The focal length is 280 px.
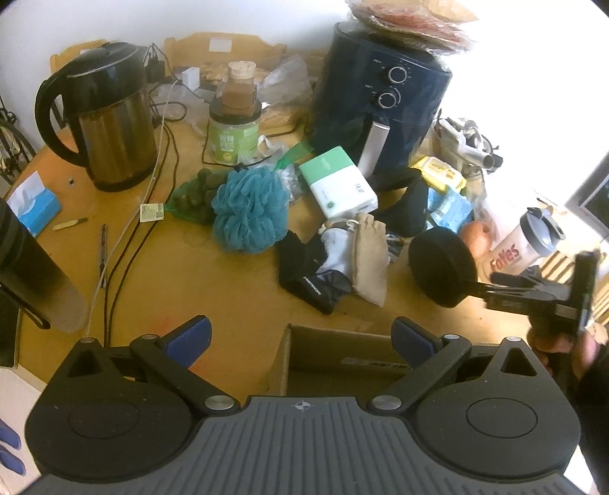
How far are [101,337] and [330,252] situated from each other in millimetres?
361

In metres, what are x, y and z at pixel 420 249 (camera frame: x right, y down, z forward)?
(0.173, -0.005, 0.390)

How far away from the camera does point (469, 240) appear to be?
0.500 m

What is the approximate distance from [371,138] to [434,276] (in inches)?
10.29

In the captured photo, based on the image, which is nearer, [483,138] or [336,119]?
[336,119]

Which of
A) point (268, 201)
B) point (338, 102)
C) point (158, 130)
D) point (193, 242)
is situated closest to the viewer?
point (268, 201)

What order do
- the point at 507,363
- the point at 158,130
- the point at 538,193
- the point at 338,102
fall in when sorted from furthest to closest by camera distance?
the point at 538,193, the point at 158,130, the point at 338,102, the point at 507,363

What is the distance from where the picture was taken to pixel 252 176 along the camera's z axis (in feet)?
1.204

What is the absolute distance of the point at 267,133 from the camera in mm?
603

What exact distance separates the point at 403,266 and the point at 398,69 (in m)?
0.347

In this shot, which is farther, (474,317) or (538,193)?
(538,193)

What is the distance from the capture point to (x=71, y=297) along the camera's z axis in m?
0.285

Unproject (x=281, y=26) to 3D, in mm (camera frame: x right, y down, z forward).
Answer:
(-61, -672, 635)

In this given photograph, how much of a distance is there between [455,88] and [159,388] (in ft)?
3.261

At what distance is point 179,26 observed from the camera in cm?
63.2

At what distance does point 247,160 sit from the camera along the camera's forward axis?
0.512 m

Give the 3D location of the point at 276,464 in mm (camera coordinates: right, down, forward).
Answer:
(-5, 39, 41)

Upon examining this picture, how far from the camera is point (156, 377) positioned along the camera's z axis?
71mm

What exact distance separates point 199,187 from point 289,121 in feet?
1.044

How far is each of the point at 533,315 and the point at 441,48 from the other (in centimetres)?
41.6

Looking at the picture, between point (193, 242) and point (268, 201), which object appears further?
point (193, 242)

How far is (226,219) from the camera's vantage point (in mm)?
363

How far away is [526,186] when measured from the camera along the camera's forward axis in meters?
0.509
